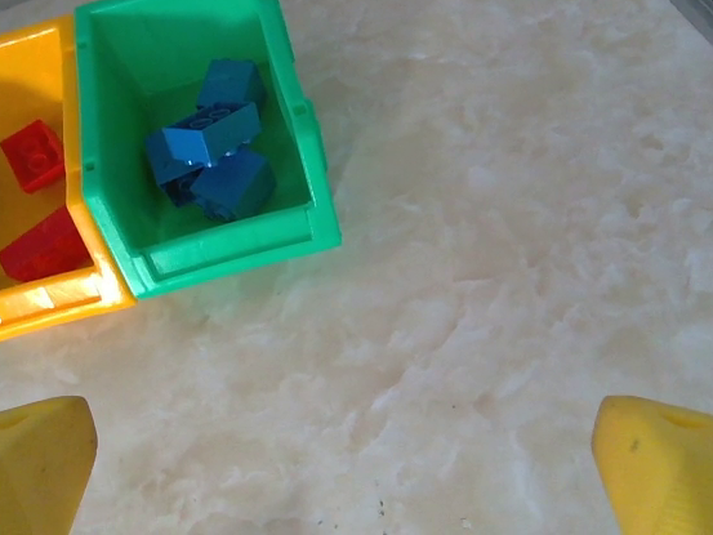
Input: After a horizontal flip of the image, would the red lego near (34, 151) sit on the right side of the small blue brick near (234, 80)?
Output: yes
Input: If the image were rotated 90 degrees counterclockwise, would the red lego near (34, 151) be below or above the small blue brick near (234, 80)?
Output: below
